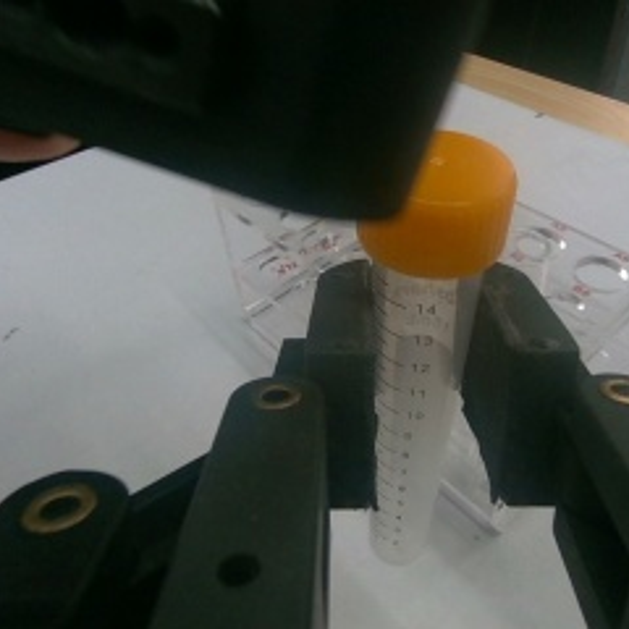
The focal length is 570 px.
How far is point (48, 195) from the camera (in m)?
0.359
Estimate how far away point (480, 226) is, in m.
0.066
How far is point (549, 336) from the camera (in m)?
0.075
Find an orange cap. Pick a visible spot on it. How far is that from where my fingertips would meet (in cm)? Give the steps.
Where the fingertips would meet: at (422, 347), depth ≈ 11.2 cm
Orange cap: at (441, 242), depth ≈ 6.6 cm
Forward = object depth − fingertip depth = 6.6 − 11.2 = -4.6 cm
Right of the fingertips ≈ -0.1 cm
Down from the fingertips ≈ -1.5 cm
Total distance = √(forward² + right² + down²) = √((-4.6)² + (-0.1)² + (-1.5)²) = 4.8 cm
